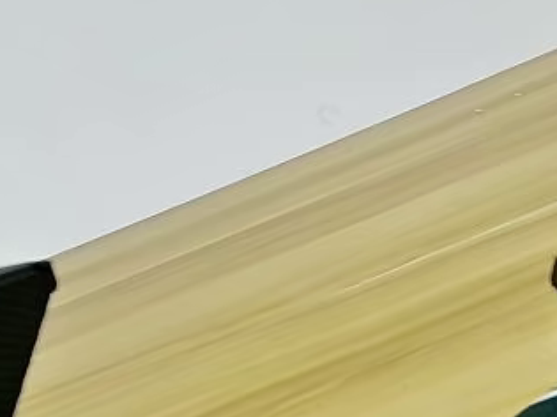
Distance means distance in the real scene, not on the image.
Input: How far apart, point to point, are pixel [464, 22] and pixel [428, 370]?
Output: About 0.604 metres apart.
Input: how much behind pixel [428, 370] is pixel [151, 200]
Output: Pixel [151, 200] sits 0.446 metres further back.
Input: Is it more than 0.41 metres from the camera to pixel [442, 20]?
Output: yes
Input: How far off is pixel [464, 22] from whoever took this picture?
Output: Maybe 0.769 metres.
Input: Measure the straight-line distance from pixel [112, 73] to pixel [151, 200].
Output: The distance is about 0.174 metres.
Input: So how far away from us is pixel [112, 73] in this picture?
Output: It's roughly 0.702 metres from the lens.
Input: how far away is pixel [536, 15] from the camera in this shot
Output: I'd estimate 0.786 metres.
